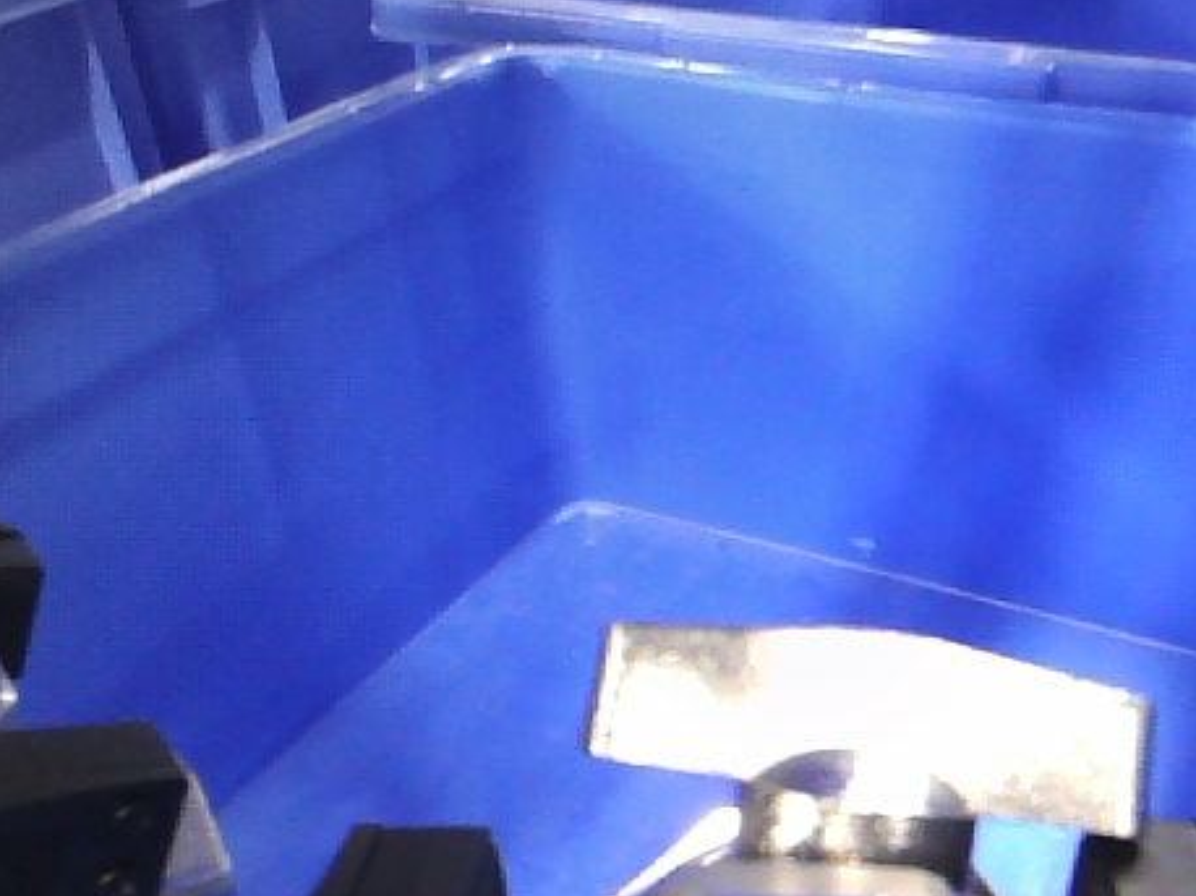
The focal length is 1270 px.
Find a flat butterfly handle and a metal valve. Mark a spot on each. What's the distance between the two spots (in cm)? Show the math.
Flat butterfly handle: pixel (868, 724), depth ≈ 10.9 cm
Metal valve: pixel (836, 894), depth ≈ 9.7 cm
Difference in the image plane ≈ 1.2 cm
Depth difference = 10.9 - 9.7 = 1.2 cm
Total distance = √(difference in the image plane² + depth difference²) = √(1.2² + 1.2²) = 1.7 cm
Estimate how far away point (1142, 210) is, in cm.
33.4
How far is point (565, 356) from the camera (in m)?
0.43
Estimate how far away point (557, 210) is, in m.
0.40
